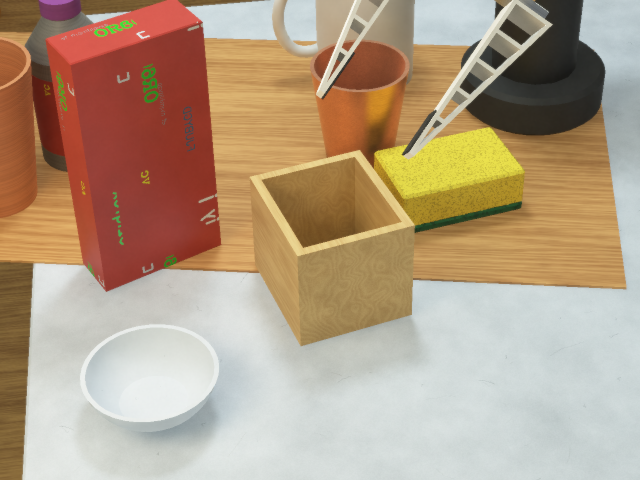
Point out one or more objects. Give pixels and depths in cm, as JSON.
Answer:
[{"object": "bowl", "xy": [150, 377], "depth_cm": 85.9}, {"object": "box", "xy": [137, 140], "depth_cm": 87.2}]

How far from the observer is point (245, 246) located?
965mm

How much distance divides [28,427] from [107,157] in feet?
0.587

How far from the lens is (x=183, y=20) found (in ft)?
2.790

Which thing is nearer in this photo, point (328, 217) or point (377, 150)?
point (328, 217)

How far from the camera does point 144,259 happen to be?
3.055 ft

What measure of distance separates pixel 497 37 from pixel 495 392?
27.9cm

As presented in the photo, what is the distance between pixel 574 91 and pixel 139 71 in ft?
1.237

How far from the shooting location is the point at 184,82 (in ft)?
2.848

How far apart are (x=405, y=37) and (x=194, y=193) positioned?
0.268m

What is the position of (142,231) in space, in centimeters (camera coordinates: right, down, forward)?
(-12.2, -0.6, 91.6)

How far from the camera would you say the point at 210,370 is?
837mm

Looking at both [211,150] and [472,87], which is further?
[472,87]

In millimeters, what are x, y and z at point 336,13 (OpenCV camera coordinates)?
(13, -182, 1072)

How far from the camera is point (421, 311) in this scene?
0.910 metres

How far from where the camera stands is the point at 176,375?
0.858 metres

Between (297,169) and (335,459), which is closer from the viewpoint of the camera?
(335,459)

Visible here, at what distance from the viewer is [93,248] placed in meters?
0.915
